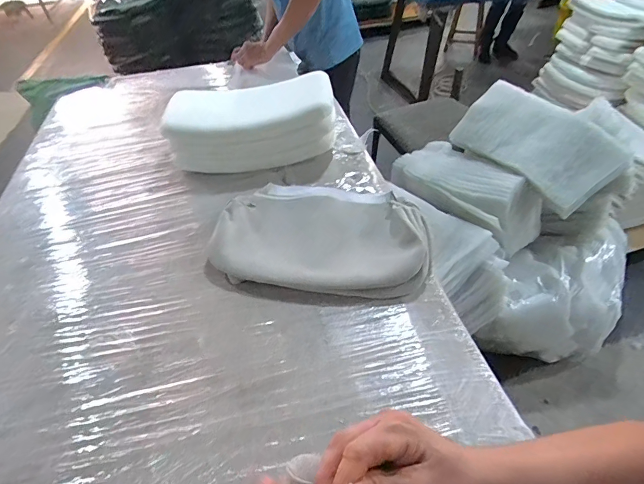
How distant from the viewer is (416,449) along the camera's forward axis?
0.309 m

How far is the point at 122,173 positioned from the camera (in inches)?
42.84

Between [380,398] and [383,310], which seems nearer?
[380,398]

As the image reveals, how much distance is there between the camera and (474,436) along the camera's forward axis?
57.4cm

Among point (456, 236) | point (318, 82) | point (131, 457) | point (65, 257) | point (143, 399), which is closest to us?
point (131, 457)

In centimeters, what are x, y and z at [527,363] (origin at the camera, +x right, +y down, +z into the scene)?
(72.2, 42.7, 136.1)

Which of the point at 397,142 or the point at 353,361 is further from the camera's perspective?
the point at 397,142

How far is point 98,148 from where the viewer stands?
1.167 m

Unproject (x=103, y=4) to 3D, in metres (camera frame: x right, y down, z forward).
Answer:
(-1.145, -1.244, 2.036)

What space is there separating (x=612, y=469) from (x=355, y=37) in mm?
1427

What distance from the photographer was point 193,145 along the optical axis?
3.365 ft

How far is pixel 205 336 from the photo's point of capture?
71.8 cm

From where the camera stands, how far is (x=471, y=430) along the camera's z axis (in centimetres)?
57.9

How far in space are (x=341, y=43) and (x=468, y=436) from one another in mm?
1293

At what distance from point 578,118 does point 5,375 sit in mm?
1566

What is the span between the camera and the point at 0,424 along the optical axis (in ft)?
2.046

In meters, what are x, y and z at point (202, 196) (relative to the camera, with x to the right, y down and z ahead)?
(-0.317, -0.120, 1.031)

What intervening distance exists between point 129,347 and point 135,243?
0.891ft

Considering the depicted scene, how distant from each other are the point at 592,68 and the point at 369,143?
1.042 m

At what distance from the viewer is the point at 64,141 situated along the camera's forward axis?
123.8 cm

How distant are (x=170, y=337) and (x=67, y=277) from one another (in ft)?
0.983

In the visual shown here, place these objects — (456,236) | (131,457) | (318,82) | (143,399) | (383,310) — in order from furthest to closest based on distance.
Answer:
(456,236) > (318,82) > (383,310) > (143,399) > (131,457)

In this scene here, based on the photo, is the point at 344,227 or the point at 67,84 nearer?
the point at 344,227
